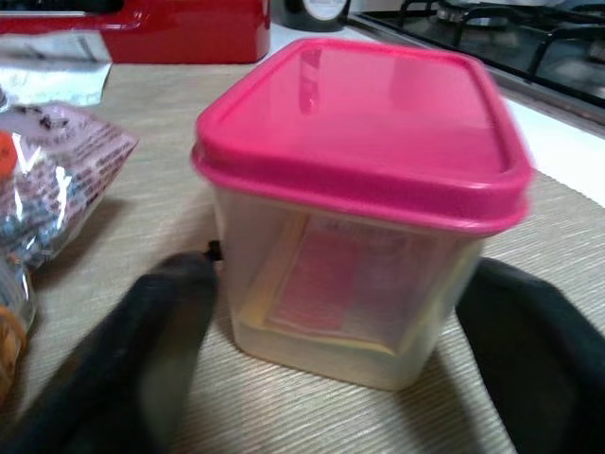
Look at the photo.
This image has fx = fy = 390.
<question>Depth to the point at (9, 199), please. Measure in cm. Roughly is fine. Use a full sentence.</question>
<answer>The range from the camera to the point at (9, 199) is 10 centimetres.</answer>
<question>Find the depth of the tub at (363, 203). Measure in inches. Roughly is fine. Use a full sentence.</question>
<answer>The estimated depth of the tub at (363, 203) from the camera is 3 inches.</answer>
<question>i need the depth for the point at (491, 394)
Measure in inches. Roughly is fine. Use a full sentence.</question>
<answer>Seen from the camera, the point at (491, 394) lies at a depth of 3 inches.</answer>
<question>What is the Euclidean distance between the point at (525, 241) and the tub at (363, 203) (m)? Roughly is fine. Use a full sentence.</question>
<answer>The actual distance between the point at (525, 241) and the tub at (363, 203) is close to 0.12 metres.</answer>
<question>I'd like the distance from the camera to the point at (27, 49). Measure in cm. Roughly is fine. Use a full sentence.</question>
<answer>The distance from the camera to the point at (27, 49) is 26 centimetres.</answer>
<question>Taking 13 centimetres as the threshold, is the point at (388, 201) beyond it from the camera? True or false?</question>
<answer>false</answer>
